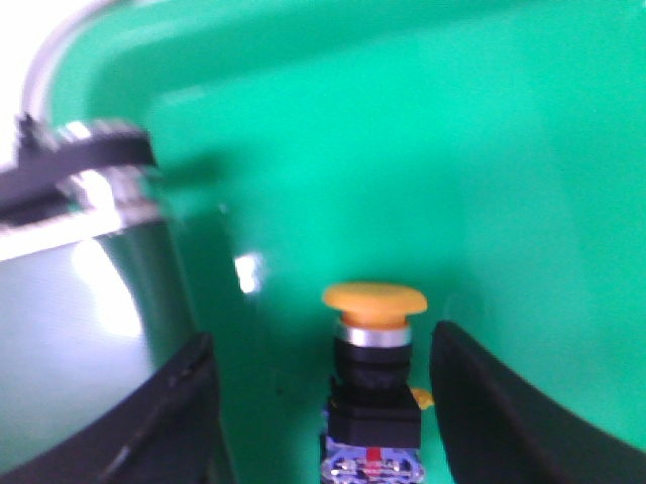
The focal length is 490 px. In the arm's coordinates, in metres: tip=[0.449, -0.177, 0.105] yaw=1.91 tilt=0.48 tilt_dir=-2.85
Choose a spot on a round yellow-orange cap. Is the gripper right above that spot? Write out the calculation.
Round yellow-orange cap: at (370, 305)
Where the gripper would land: (323, 335)
Error right in the image ≈ 0.016 m
Error up in the image ≈ 0.012 m
Image right, in the arm's axes = (cos(yaw), sin(yaw)) = (cos(1.91), sin(1.91)) = (-0.333, 0.943)
Image up, in the arm's axes = (-sin(yaw), cos(yaw)) = (-0.943, -0.333)
Move = error right × image right + error up × image up = 0.016 × (-0.333, 0.943) + 0.012 × (-0.943, -0.333) = (-0.017, 0.011) m
New position = tip + move = (0.449, -0.177) + (-0.017, 0.011) = (0.432, -0.166) m
Length of the move = √((-0.017)² + 0.011²) = 0.02025 m
Lined up (within 0.02 m)? 0.02025 ≥ 0.02, so no
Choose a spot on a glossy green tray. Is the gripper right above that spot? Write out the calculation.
Glossy green tray: at (447, 148)
Where the gripper would land: (323, 335)
Error right in the image ≈ 0.054 m
Error up in the image ≈ 0.075 m
Image right, in the arm's axes = (cos(yaw), sin(yaw)) = (cos(1.91), sin(1.91)) = (-0.333, 0.943)
Image up, in the arm's axes = (-sin(yaw), cos(yaw)) = (-0.943, -0.333)
Move = error right × image right + error up × image up = 0.054 × (-0.333, 0.943) + 0.075 × (-0.943, -0.333) = (-0.089, 0.026) m
New position = tip + move = (0.449, -0.177) + (-0.089, 0.026) = (0.360, -0.151) m
Length of the move = √((-0.089)² + 0.026²) = 0.093 m
Lined up (within 0.02 m)? 0.093 ≥ 0.02, so no
